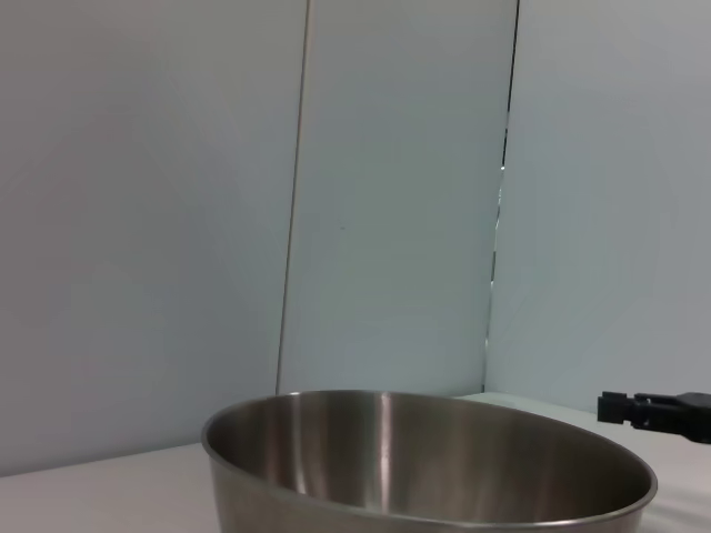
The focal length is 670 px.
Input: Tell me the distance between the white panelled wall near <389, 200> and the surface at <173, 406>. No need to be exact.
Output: ~34 centimeters
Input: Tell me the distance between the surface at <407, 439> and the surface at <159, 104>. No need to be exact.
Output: ~33 centimeters
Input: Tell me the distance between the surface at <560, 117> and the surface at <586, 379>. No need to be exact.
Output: ~34 centimeters
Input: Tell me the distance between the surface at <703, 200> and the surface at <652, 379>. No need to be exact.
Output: ~22 centimeters
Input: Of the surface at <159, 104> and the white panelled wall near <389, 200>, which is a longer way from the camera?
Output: the white panelled wall near <389, 200>
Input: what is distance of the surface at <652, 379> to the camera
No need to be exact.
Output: ~81 centimeters
